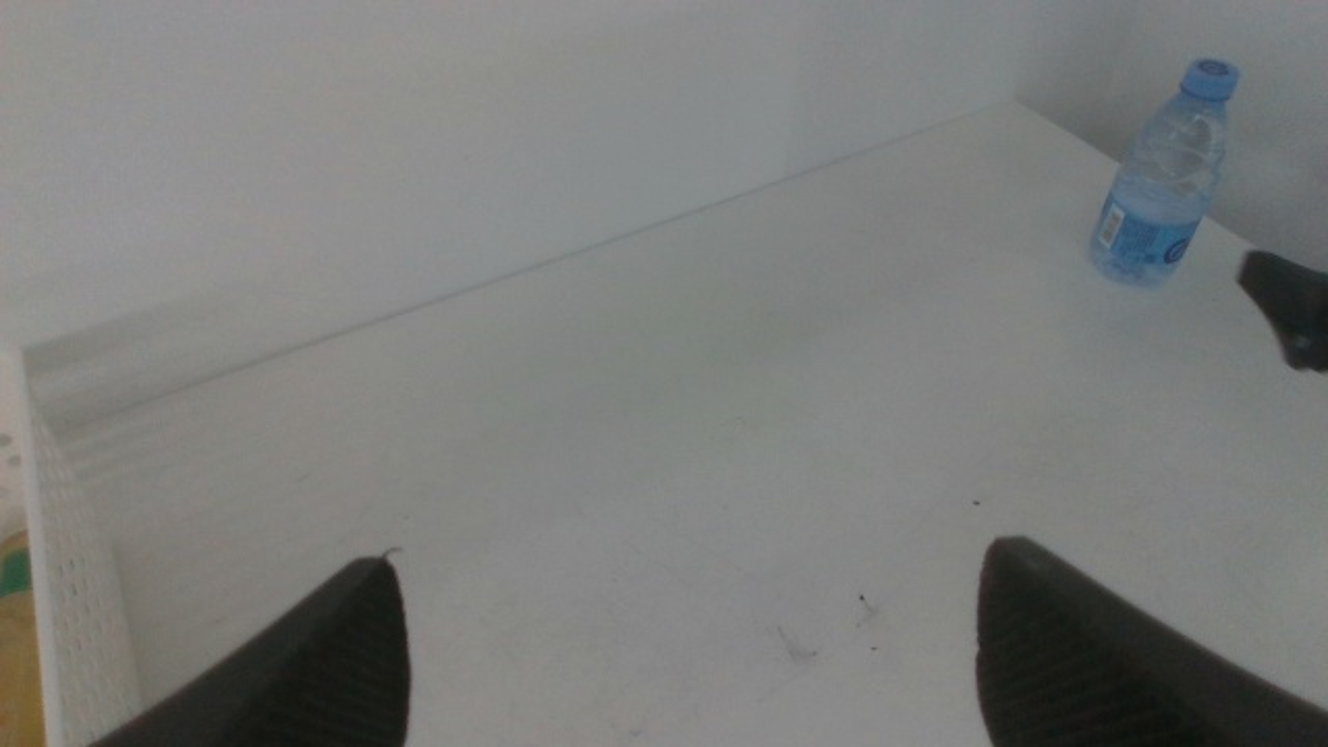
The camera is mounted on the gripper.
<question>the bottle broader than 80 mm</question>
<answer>no</answer>
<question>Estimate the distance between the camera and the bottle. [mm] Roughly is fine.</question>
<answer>635</answer>
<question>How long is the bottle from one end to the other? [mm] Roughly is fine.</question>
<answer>158</answer>
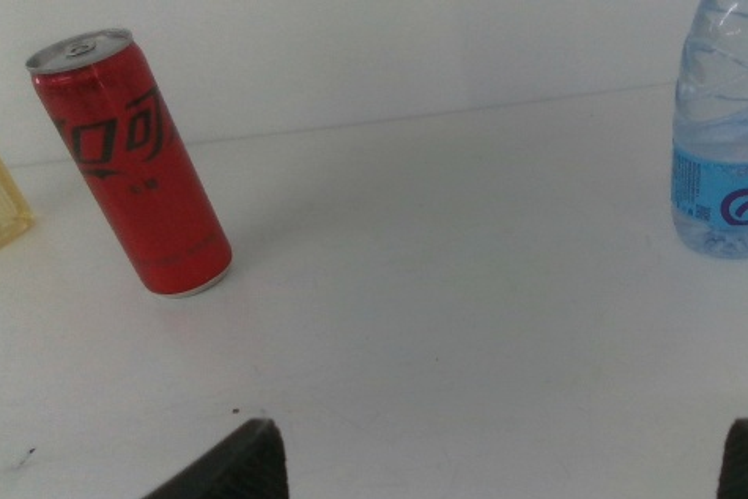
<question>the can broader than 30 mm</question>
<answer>yes</answer>
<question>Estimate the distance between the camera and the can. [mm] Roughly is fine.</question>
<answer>383</answer>
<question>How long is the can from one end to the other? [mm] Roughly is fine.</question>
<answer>152</answer>
